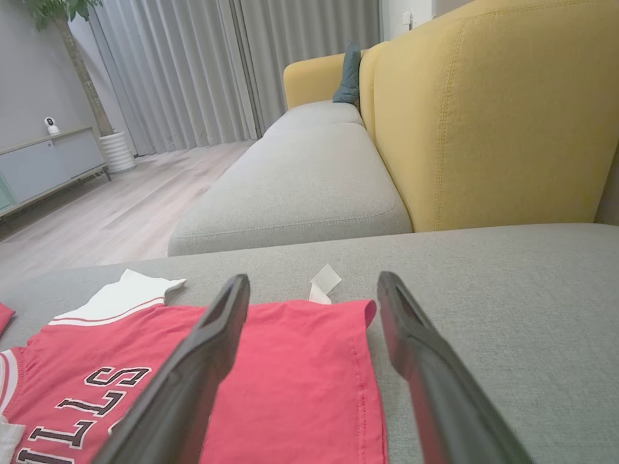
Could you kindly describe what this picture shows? Two dark gripper fingers reach over a red jersey with lettering lying on a grey and yellow sofa, with a cabinet, a potted plant and grey curtains in the background.
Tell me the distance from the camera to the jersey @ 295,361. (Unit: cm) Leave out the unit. 28.0
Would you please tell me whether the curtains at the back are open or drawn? They are drawn.
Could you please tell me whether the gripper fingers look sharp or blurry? The gripper fingers look somewhat blurry.
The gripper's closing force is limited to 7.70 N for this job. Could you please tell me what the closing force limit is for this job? The closing force limit is 7.70 N.
